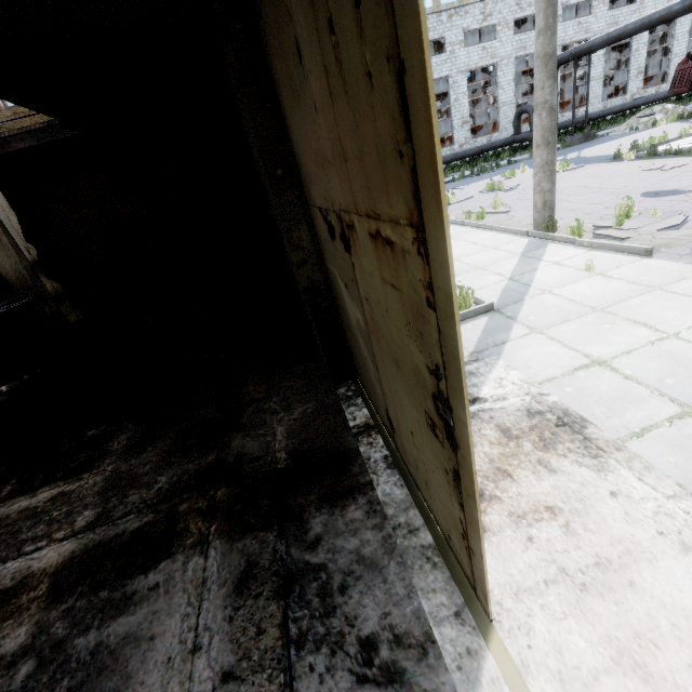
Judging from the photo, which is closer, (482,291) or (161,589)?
(161,589)

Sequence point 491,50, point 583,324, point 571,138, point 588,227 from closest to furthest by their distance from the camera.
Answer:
point 583,324
point 588,227
point 571,138
point 491,50

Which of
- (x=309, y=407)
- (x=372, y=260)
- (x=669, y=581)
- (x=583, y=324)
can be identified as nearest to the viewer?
(x=372, y=260)

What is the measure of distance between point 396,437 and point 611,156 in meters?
20.1

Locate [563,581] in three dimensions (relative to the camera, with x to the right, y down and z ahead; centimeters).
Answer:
(129, 139, 205)

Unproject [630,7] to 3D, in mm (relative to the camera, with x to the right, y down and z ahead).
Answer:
(24574, -29238, 29844)

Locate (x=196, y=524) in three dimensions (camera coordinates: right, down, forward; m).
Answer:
(-1.28, 1.52, 2.95)

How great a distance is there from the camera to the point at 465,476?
1437 mm

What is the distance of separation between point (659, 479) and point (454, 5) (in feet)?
121

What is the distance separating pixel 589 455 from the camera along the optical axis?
295cm

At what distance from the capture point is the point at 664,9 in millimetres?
16234

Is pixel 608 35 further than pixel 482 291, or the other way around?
pixel 608 35

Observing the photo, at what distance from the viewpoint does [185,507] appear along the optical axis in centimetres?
315

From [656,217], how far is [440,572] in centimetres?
937

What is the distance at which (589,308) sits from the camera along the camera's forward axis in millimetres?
5125

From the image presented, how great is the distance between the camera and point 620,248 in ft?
21.6

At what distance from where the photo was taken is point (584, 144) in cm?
2236

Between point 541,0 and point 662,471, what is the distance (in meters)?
8.90

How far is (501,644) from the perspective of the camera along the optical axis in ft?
5.80

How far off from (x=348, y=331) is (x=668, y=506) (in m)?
2.85

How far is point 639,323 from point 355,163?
4.87 meters

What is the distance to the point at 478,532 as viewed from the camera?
1522 mm

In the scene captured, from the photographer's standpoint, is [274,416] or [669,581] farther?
[274,416]
